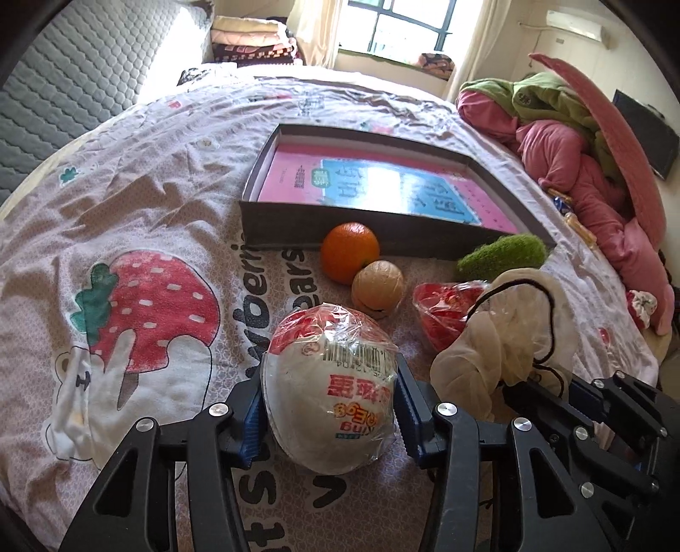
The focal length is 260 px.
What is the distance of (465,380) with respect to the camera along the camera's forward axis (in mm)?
89

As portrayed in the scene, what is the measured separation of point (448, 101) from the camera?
2101mm

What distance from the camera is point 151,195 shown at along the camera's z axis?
0.657 ft

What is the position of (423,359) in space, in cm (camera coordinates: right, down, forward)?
(5.1, 4.0, 14.4)

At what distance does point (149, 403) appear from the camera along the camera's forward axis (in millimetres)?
94

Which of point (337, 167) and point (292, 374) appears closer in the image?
point (292, 374)

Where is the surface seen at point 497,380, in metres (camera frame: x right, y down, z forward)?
(0.065, 0.036, 0.087)

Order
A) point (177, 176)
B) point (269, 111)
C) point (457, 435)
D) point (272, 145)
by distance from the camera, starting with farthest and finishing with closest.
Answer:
point (269, 111) → point (272, 145) → point (177, 176) → point (457, 435)

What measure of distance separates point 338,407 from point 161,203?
24.7 cm

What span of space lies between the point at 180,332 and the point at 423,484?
145 mm

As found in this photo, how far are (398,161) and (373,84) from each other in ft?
3.18

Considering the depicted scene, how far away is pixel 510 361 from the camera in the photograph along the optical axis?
86 mm

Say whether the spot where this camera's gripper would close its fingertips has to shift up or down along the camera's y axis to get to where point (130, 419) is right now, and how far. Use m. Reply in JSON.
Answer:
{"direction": "down", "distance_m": 0.027}

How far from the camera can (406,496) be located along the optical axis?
92 millimetres

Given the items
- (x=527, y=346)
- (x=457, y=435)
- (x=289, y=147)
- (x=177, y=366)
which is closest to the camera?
(x=457, y=435)

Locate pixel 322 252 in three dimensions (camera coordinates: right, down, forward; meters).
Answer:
(-0.008, -0.023, 0.157)

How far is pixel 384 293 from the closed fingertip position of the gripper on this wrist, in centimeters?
4.4

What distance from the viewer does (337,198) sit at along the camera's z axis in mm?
231

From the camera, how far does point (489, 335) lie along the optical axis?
8.8 cm

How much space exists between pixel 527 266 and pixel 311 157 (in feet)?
0.86

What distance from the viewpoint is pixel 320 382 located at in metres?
0.08

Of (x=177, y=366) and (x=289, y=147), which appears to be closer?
(x=177, y=366)

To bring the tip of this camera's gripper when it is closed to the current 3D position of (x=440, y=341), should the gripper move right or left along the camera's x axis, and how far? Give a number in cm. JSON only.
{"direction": "right", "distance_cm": 5.4}

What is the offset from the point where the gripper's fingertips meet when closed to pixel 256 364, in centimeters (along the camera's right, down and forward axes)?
(-4.0, 0.2, -0.6)

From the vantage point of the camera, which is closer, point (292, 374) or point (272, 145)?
point (292, 374)

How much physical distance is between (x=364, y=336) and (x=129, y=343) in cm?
12.5

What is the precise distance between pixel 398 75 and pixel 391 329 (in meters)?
3.04
